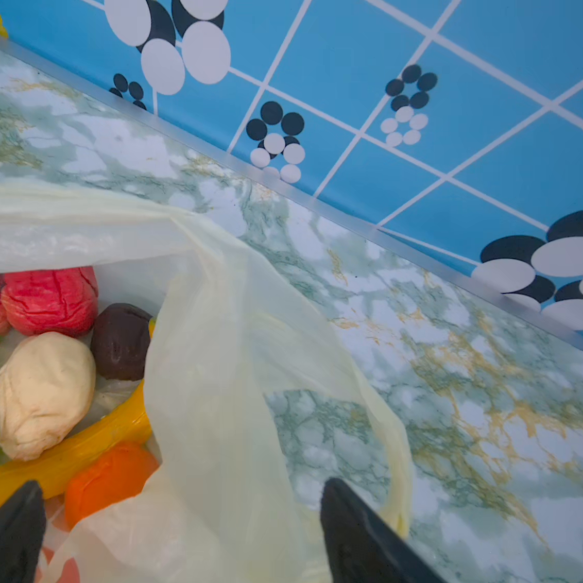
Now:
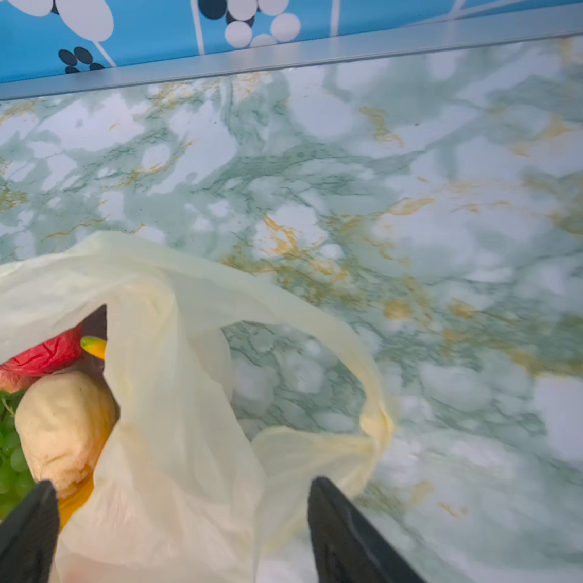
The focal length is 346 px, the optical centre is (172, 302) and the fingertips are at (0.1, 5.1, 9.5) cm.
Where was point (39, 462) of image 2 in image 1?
[22, 414]
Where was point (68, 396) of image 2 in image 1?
[78, 360]
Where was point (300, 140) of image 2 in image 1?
[289, 249]
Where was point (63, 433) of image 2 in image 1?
[66, 393]
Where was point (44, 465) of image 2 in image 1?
[29, 417]
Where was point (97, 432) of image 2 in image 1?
[88, 405]
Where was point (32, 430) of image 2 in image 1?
[34, 377]
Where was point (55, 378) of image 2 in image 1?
[66, 339]
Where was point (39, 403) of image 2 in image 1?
[49, 354]
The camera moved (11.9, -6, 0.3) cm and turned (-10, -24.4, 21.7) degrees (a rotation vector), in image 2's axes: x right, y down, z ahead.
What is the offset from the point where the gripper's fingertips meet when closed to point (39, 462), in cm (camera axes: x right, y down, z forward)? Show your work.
In image 1: (22, 414)
Lens distortion: small
Without the rotation = (22, 414) rotated by (10, 24.4, -21.7) degrees = (213, 362)
Shift in x = 213 - 39 = 174 px
Pixels from centre = 213 - 172 = 41 px
Depth = (focal length * move right - pixels from centre * move ahead) / shift = (346 * 11.9 - 41 * 0.3) / 174 = (4117.4 - 12.3) / 174 = 4105.1 / 174 = 23.6 cm
Right of the camera: about -9.1 cm
Down from the camera: about 10.2 cm
From the fingertips = (right, down, depth) - fingertips = (-9.1, 10.2, 23.6) - (0.1, 5.1, 9.5) = (-9.2, 5.1, 14.1) cm
Between the fingers? no
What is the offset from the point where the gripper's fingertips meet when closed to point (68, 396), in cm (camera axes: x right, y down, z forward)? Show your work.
In image 1: (78, 360)
Lens distortion: small
Without the rotation = (78, 360) rotated by (10, 24.4, -21.7) degrees = (241, 301)
Shift in x = 241 - 68 = 173 px
Pixels from centre = 241 - 172 = 69 px
Depth = (focal length * move right - pixels from centre * move ahead) / shift = (346 * 11.9 - 69 * 0.3) / 173 = (4117.4 - 20.7) / 173 = 4096.7 / 173 = 23.7 cm
Right of the camera: about -7.2 cm
Down from the camera: about 6.0 cm
From the fingertips = (right, down, depth) - fingertips = (-7.2, 6.0, 23.7) - (0.1, 5.1, 9.5) = (-7.3, 0.9, 14.2) cm
Between the fingers? no
